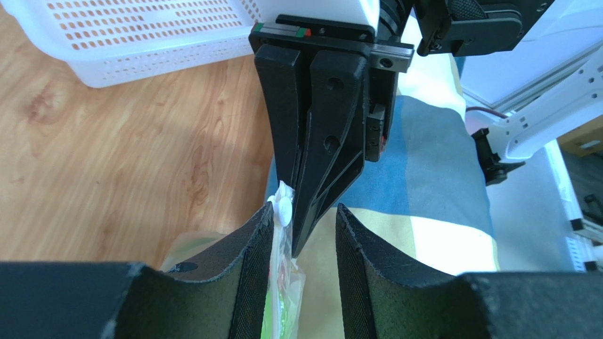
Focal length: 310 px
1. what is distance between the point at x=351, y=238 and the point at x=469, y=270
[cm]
28.6 centimetres
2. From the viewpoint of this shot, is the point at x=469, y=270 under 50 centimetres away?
Yes
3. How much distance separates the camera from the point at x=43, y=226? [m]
0.303 metres
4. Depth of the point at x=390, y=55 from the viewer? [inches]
5.4 inches
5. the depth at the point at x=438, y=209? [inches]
13.3 inches
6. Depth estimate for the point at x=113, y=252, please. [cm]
32.1 centimetres
